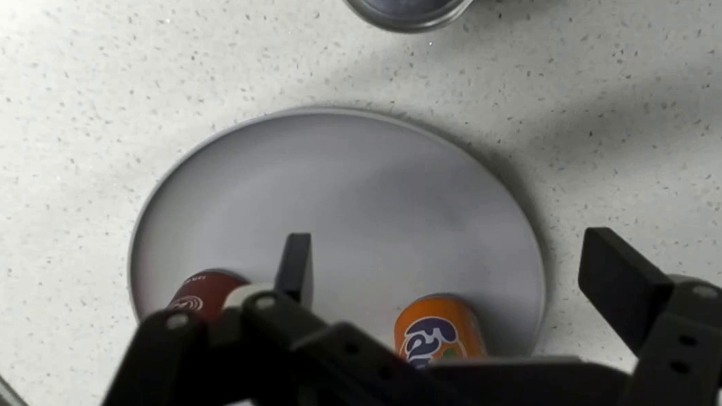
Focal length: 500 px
From the viewpoint of this photo, the Dr Pepper can at pixel [206, 293] is 305 millimetres away.
From the viewpoint of this photo, the surface at [129, 27] is 265 millimetres away.
From the viewpoint of this photo, the surface at [699, 132] is 277 millimetres away.
From the viewpoint of this photo, the Fanta can at pixel [434, 330] is 298 millimetres away.
From the viewpoint of this photo, the surface at [440, 393] is 78 millimetres away.
From the viewpoint of this photo, the surface at [167, 72] is 275 millimetres away.
